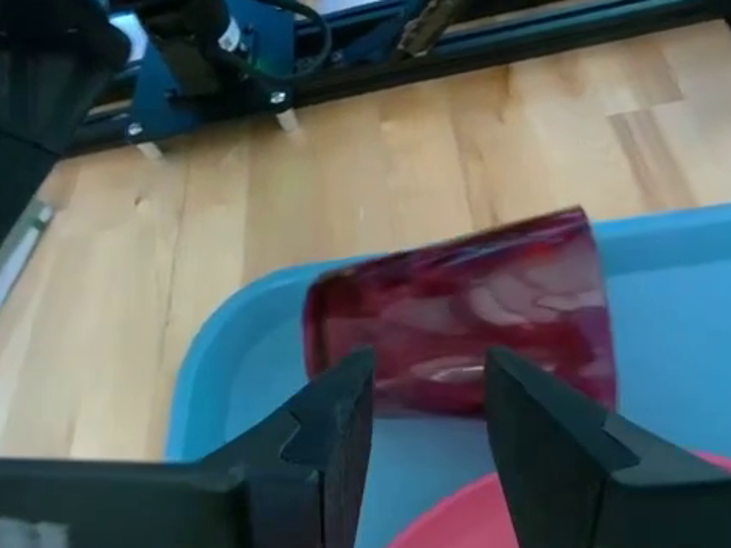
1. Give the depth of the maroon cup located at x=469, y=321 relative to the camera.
About 17.2 cm.
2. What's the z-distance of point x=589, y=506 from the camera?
About 6.0 cm.
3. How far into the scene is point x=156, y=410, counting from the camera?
About 26.8 cm.
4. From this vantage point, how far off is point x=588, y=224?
About 16.5 cm.
